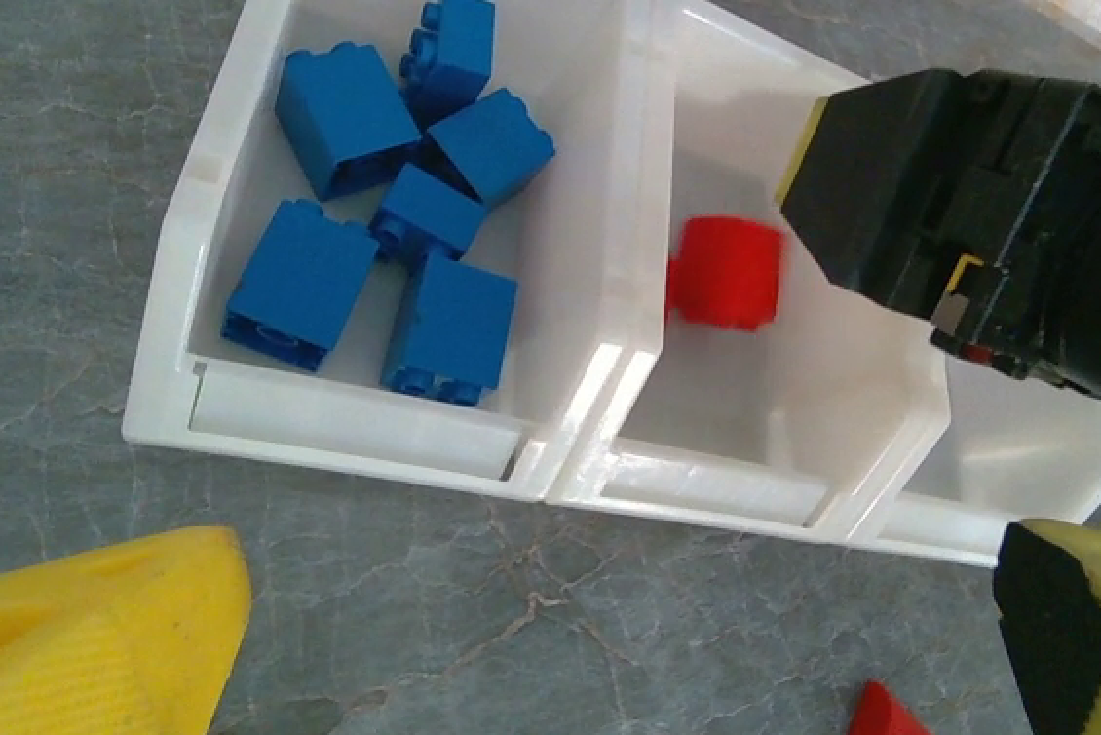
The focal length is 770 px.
the blue lego at (301,281) length estimate ... 2 inches
the blue lego at (301,281) camera distance ... 9 inches
the blue brick at (445,67) camera distance ... 10 inches
